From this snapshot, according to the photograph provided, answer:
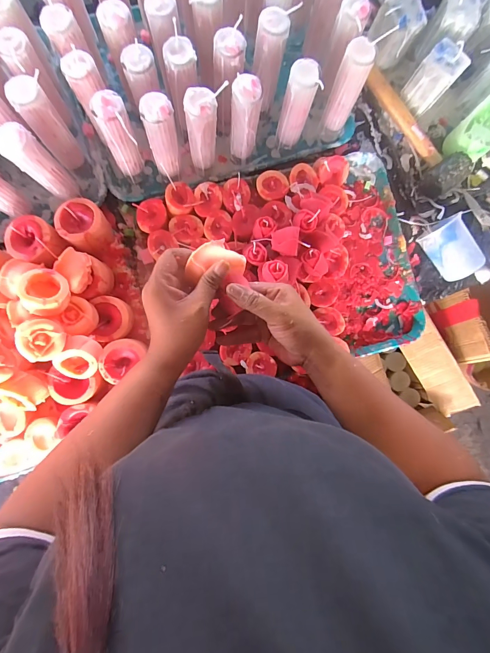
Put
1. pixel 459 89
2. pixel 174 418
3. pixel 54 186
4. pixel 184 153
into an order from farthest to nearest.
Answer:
pixel 459 89 > pixel 184 153 > pixel 54 186 > pixel 174 418

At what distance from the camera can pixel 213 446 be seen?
8.68 inches

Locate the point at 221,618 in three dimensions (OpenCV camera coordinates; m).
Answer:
(-0.010, 0.126, 0.142)

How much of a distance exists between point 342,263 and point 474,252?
0.213 m

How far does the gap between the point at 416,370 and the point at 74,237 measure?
2.733ft

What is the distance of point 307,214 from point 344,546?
425mm

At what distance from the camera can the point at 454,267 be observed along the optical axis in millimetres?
560

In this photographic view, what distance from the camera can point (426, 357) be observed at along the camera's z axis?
0.842 metres

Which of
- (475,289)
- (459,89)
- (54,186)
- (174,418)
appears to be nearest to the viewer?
(174,418)

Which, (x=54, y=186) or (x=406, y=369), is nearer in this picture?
(x=54, y=186)

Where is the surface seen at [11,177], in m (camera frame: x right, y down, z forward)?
(-0.389, -0.248, 0.548)

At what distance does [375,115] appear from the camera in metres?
0.590

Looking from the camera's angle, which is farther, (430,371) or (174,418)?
(430,371)

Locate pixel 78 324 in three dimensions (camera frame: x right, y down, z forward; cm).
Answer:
(-22.9, -0.3, 45.2)

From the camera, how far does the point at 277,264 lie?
18.07 inches

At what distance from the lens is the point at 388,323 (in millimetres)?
591

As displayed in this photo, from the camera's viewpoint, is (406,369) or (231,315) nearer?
(231,315)

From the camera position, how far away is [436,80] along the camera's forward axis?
0.520m

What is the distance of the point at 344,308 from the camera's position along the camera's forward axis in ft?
1.913

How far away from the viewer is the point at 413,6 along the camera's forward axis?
50.6 cm

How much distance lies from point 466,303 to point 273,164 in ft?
1.961

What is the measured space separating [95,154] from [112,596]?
60.0 cm

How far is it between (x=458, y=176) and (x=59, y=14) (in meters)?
0.626
